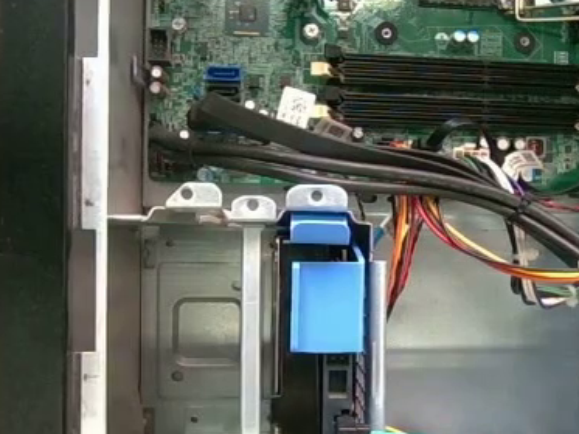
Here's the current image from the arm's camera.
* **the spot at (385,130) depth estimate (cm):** 31.6
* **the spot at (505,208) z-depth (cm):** 25.8
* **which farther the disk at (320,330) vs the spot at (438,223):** spot at (438,223)
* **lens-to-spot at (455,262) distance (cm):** 33.6
